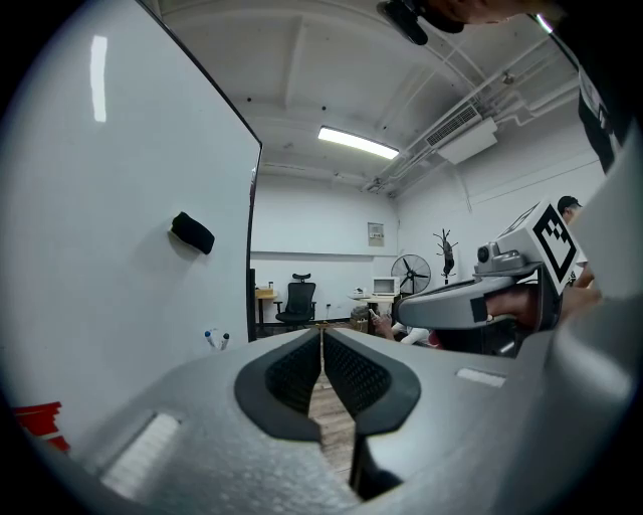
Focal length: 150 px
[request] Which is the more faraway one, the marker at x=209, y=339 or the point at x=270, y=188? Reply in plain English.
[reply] Between the marker at x=209, y=339 and the point at x=270, y=188, the one lying at greater depth is the point at x=270, y=188.
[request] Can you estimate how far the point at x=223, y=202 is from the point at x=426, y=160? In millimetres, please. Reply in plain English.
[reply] The point at x=426, y=160 and the point at x=223, y=202 are 3544 mm apart.
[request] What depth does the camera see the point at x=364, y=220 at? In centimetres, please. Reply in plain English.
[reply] Seen from the camera, the point at x=364, y=220 lies at a depth of 332.0 cm.
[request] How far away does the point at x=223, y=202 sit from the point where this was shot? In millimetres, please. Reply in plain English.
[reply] The distance from the camera to the point at x=223, y=202 is 413 mm.
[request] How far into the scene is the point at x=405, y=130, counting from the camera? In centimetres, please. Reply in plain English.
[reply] The point at x=405, y=130 appears at a camera distance of 194.3 cm.
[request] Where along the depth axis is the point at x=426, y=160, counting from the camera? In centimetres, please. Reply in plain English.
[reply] From the viewpoint of this photo, the point at x=426, y=160 is 237.0 cm away.
